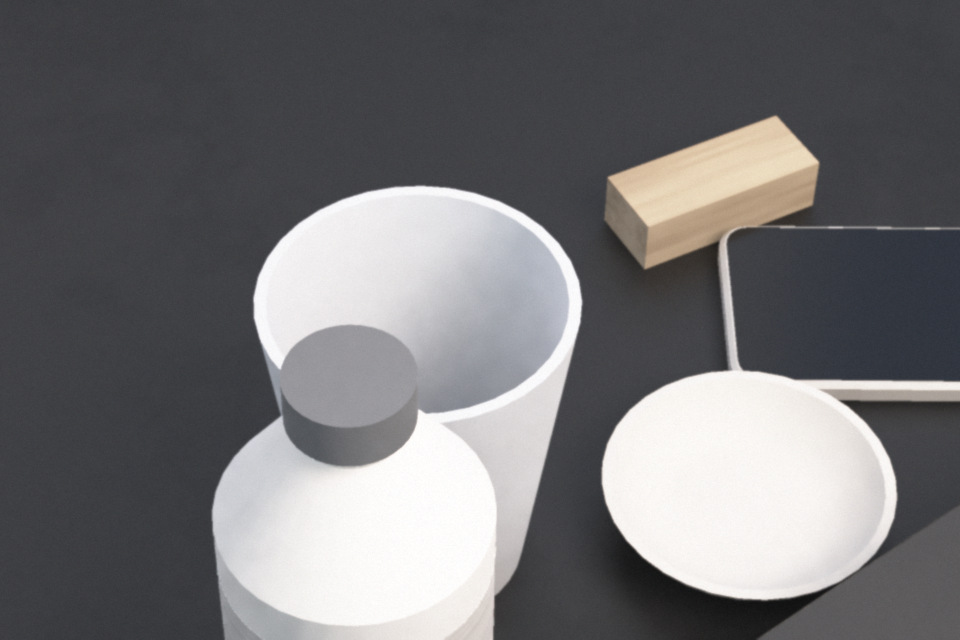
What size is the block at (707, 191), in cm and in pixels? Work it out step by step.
True size ≈ 6.8 cm
Edges: (612, 228), (809, 153)
Apparent size = √((809 − 612)² + (228 − 153)²) = 211 px
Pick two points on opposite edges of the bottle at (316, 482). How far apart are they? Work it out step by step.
True size ≈ 6.2 cm
Edges: (220, 482), (490, 482)
Apparent size = 490 − 220 = 270 px
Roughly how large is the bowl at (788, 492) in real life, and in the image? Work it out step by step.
True size ≈ 8.3 cm
Edges: (604, 459), (894, 512)
Apparent size = √((894 − 604)² + (512 − 459)²) = 295 px
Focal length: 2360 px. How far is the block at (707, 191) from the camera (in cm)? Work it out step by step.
Depth = focal length × true size ÷ apparent size = 2360 × 6.8 ÷ 211 = 76.1 cm
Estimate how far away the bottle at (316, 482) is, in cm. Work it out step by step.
Depth = focal length × true size ÷ apparent size = 2360 × 6.2 ÷ 270 = 54.2 cm
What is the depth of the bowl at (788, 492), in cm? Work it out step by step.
Depth = focal length × true size ÷ apparent size = 2360 × 8.3 ÷ 295 = 66.4 cm
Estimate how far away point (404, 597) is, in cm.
52.4
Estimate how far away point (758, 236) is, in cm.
74.9
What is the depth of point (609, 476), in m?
0.67
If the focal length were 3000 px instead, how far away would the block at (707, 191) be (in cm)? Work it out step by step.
Depth = focal length × true size ÷ apparent size = 3000 × 6.8 ÷ 211 = 96.7 cm
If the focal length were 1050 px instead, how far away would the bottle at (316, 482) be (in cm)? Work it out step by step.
Depth = focal length × true size ÷ apparent size = 1050 × 6.2 ÷ 270 = 24.1 cm
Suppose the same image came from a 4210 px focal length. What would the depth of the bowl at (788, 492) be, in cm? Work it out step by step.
Depth = focal length × true size ÷ apparent size = 4210 × 8.3 ÷ 295 = 118.5 cm
